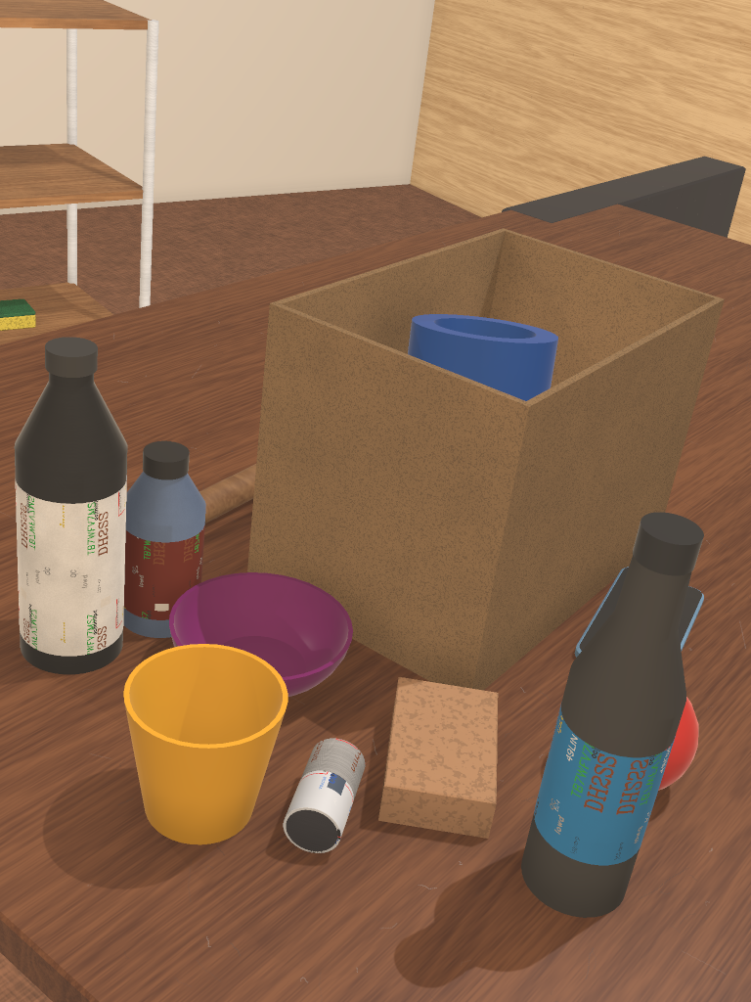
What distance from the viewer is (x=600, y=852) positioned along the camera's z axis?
2.070ft

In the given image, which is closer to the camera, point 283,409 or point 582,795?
point 582,795

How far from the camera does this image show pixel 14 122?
4.09 meters

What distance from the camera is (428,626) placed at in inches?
31.64

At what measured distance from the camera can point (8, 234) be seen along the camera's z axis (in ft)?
13.27

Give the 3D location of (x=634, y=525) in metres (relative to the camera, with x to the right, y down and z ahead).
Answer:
(0.206, 0.020, 0.954)

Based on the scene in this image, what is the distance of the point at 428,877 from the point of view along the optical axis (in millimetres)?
667

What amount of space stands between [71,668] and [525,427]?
0.33 meters

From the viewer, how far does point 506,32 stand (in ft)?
15.13

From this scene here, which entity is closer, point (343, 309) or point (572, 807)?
point (572, 807)

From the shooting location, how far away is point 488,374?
2.753 feet

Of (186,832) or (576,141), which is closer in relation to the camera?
(186,832)

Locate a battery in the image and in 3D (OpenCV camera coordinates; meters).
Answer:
(325, 796), at (-0.028, 0.164, 0.665)

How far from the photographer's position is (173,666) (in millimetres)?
685

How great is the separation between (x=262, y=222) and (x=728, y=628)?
3.83 metres

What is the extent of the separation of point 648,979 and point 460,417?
0.33 metres

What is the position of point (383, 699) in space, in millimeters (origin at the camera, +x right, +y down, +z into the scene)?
(6, 132, 797)

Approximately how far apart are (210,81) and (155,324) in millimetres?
3453
